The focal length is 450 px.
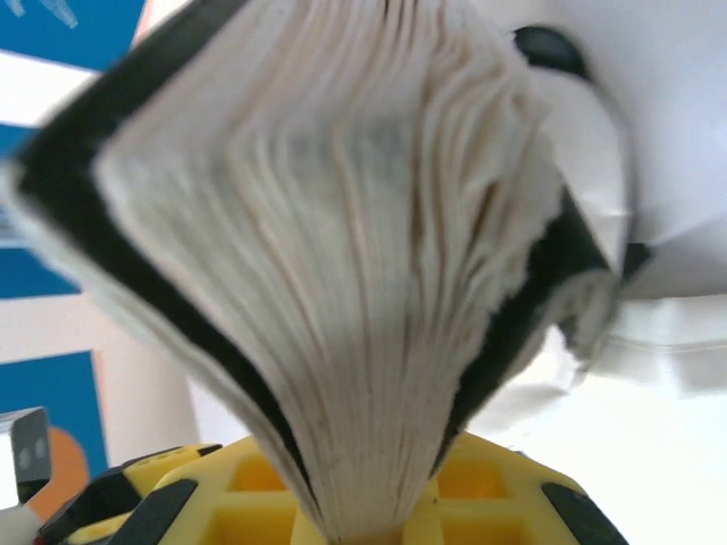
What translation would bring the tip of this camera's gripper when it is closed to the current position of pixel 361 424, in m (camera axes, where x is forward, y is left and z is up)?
(-0.040, 0.001, 0.015)

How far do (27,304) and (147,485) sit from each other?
0.65 metres

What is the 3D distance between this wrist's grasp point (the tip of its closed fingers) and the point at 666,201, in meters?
0.24

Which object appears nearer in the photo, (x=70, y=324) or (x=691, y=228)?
(x=691, y=228)

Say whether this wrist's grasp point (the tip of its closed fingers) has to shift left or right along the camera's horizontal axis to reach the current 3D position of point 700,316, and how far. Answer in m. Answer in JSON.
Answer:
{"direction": "right", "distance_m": 0.181}

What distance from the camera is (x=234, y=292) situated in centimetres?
5.1

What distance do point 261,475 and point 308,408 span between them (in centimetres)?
2.1

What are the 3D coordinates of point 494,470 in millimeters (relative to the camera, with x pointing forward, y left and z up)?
(66, -20, -30)

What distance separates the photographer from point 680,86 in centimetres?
23.9

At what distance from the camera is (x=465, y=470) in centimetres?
6.9

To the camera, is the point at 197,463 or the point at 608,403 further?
the point at 608,403

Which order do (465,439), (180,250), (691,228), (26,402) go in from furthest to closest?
1. (26,402)
2. (691,228)
3. (465,439)
4. (180,250)

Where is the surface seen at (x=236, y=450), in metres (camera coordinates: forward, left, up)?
(0.071, 0.020, -0.029)

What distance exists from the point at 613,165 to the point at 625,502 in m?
0.20

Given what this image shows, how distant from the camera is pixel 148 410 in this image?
2.608 ft

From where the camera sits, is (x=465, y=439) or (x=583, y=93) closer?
(x=465, y=439)

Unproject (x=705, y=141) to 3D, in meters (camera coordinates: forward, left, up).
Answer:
(0.232, -0.182, 0.068)

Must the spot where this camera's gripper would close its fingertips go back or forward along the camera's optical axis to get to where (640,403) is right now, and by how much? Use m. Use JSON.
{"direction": "forward", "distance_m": 0.167}

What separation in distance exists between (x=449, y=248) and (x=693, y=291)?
0.826ft

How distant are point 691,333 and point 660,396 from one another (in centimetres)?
4.1

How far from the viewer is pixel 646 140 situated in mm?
252

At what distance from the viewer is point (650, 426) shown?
25.7 centimetres

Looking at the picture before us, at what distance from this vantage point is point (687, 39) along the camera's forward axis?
23.6 centimetres

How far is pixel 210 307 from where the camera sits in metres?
0.05

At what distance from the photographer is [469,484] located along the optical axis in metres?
0.07

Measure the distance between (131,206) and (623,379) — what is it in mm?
294

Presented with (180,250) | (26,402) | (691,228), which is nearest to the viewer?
(180,250)
